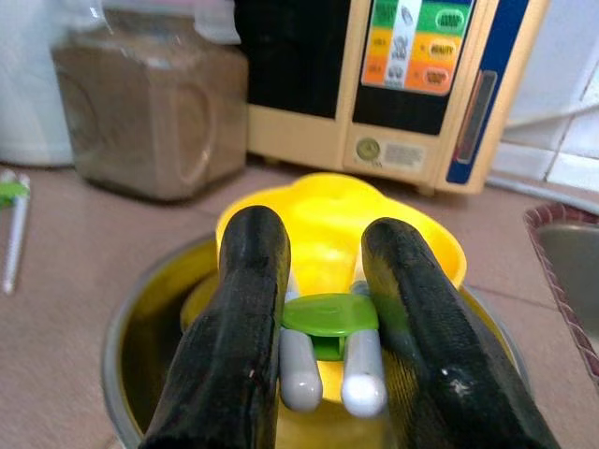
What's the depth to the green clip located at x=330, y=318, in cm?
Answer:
8.4 centimetres
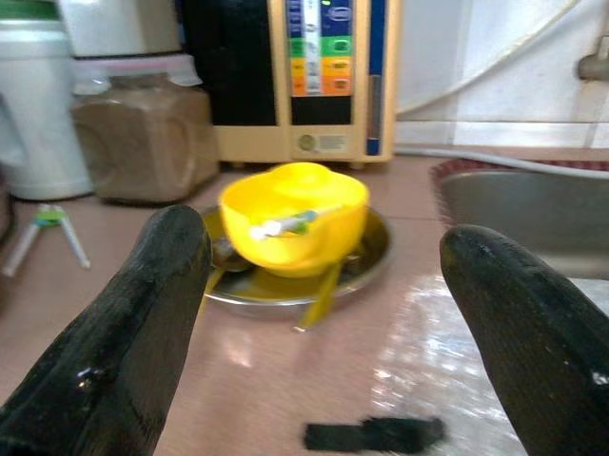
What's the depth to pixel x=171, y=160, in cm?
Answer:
38.9 centimetres
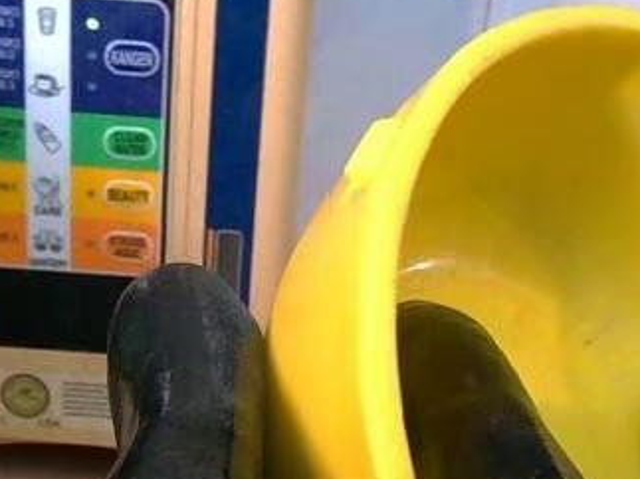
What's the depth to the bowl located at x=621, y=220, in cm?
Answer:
15.2 centimetres
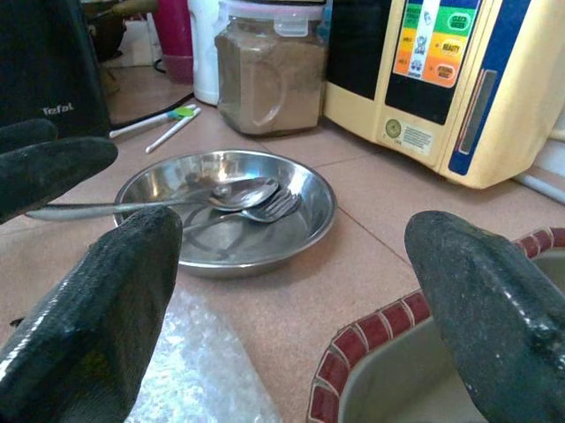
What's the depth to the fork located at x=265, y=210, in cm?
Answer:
30.1 centimetres
